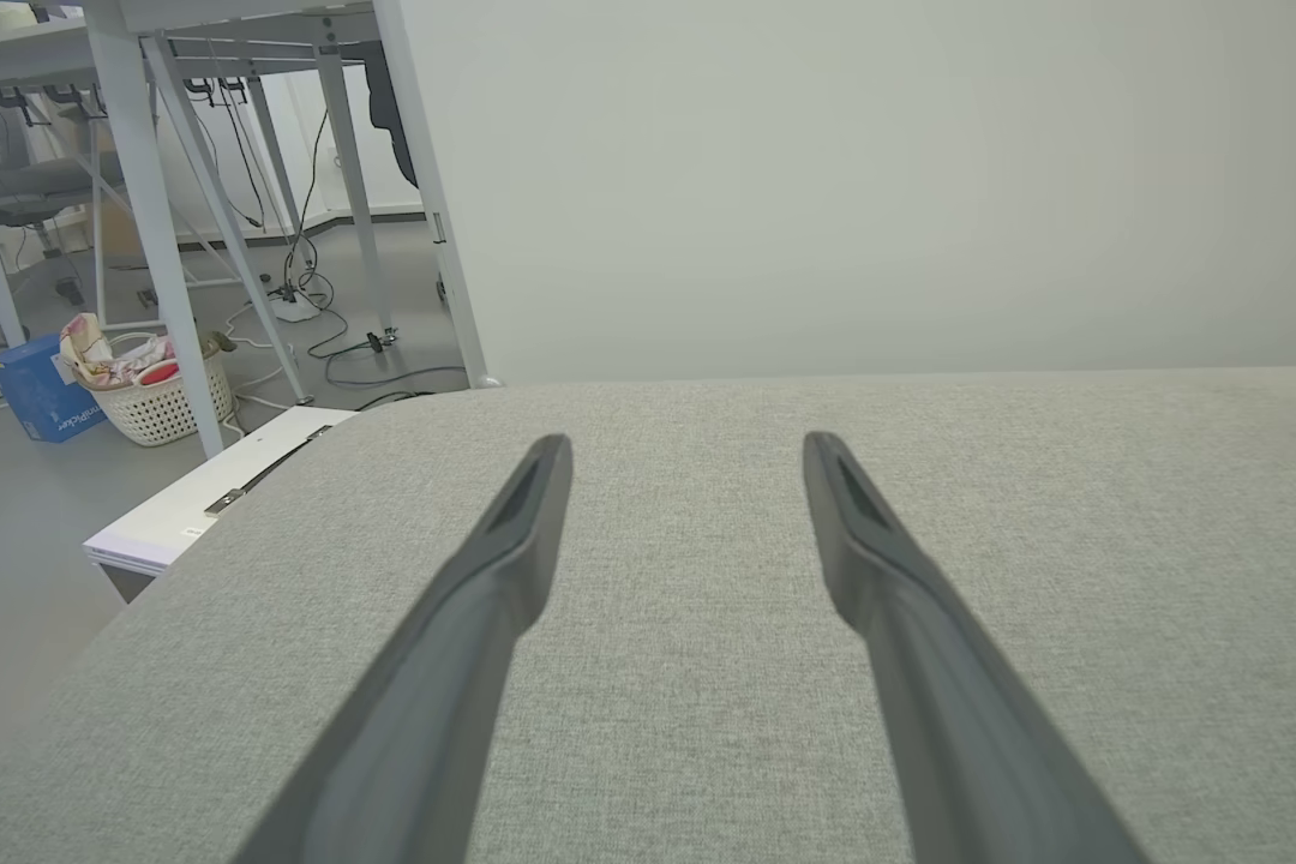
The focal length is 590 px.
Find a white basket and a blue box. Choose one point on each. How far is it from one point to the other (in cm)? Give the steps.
White basket: at (167, 401), depth ≈ 115.4 cm
Blue box: at (35, 401), depth ≈ 119.8 cm
Gap across the image ≈ 35.0 cm
Depth gap = 119.8 - 115.4 = 4.4 cm
Distance = √(gap across the image² + depth gap²) = √(35.0² + 4.4²) = 35.3 cm
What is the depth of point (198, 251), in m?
2.509
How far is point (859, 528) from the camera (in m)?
0.082
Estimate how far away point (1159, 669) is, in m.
0.218
